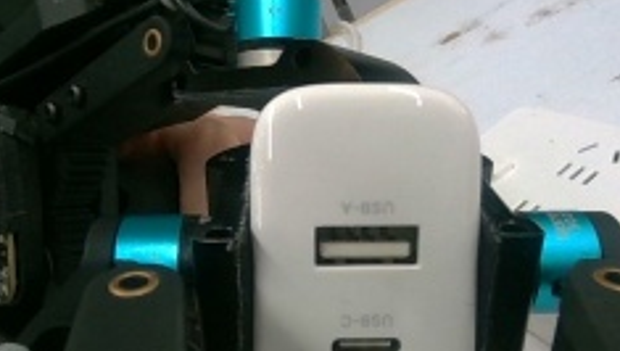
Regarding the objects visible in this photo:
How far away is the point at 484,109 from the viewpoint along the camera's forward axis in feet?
1.179

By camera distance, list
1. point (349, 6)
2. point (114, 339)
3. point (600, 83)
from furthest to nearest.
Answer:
point (349, 6), point (600, 83), point (114, 339)

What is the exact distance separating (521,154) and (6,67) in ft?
0.677

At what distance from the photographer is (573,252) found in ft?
0.292

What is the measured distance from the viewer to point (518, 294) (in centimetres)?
8.7

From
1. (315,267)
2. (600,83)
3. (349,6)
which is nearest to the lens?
(315,267)

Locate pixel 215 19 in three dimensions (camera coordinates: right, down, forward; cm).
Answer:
(-1.8, -3.0, 11.3)

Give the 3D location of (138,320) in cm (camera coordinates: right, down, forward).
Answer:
(-2.0, 1.7, 6.6)

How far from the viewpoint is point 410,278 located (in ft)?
0.285

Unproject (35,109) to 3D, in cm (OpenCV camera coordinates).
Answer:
(-6.7, -1.6, 14.0)

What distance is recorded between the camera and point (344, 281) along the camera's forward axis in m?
0.086

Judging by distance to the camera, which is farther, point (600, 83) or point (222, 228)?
point (600, 83)

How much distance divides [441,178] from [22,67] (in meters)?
0.104

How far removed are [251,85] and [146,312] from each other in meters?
0.047

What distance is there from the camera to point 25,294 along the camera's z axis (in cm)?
13.4

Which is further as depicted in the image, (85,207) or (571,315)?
(85,207)

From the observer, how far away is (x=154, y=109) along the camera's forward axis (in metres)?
0.127

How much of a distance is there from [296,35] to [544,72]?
30.3cm

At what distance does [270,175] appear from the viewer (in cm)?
8.6

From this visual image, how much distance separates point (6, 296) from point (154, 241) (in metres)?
0.068

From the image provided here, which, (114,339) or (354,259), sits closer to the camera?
(114,339)

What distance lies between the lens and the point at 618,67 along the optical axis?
32.8 cm

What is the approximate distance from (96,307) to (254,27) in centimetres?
5.5
